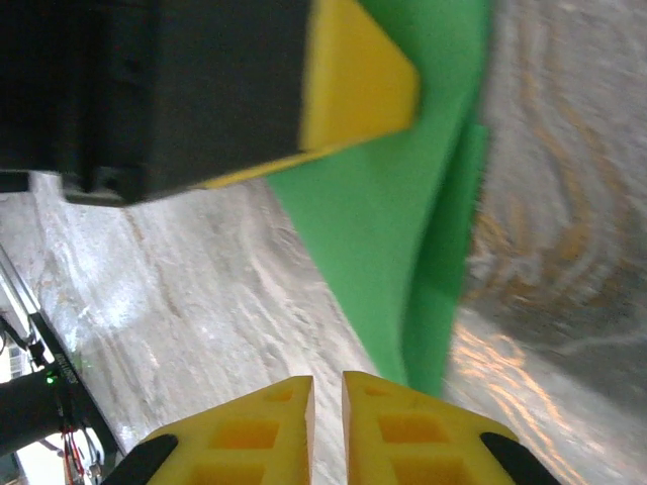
**does the spot at (477, 203) exceed 19cm in distance from the camera
Yes or no?**
no

**Give me the depth of the folded paper @ (394, 222). [centimeters] Number only.**
12.2

**Is the spot at (214, 72) nearer to the camera than the spot at (345, 237), or the other way round?**
spot at (214, 72)

**How far into the scene is the spot at (110, 378), counting from the camera (centimeters)? Number only.**
31.0

**Let me check the distance from the spot at (345, 237) to the spot at (355, 141). [centimeters] Number only.**
4.8

**Depth to the spot at (355, 141), please. [centimeters] Number only.**
9.3

**The folded paper @ (394, 222) is how far from the spot at (214, 72) (centimeters)? Number only.**
6.7

